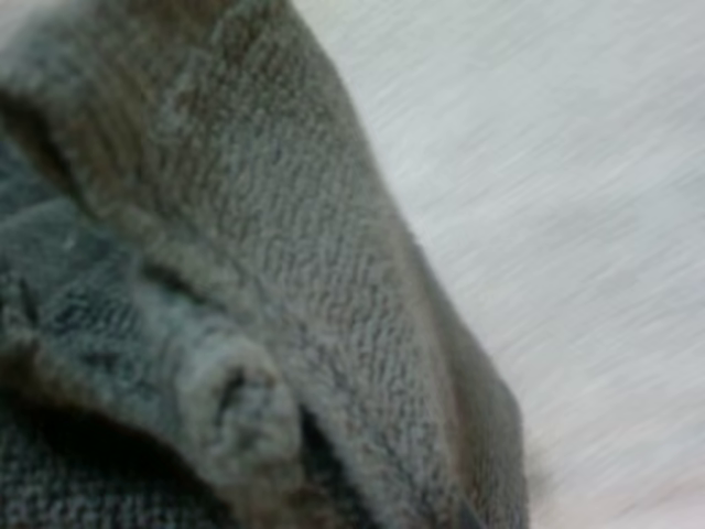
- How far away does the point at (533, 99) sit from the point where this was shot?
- Roughly 164 mm.
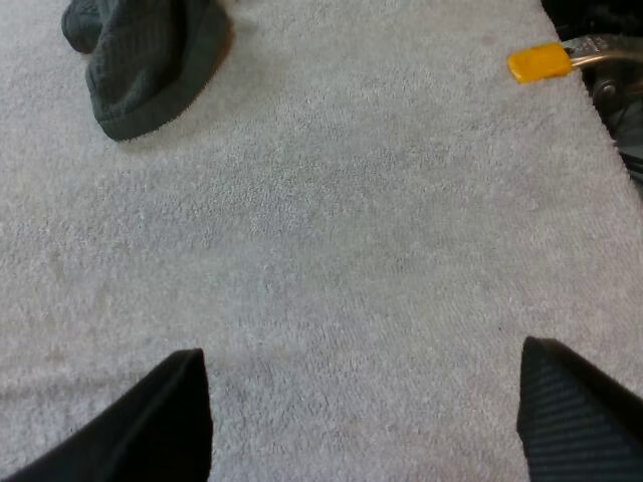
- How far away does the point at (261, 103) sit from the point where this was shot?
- Roughly 364 mm.
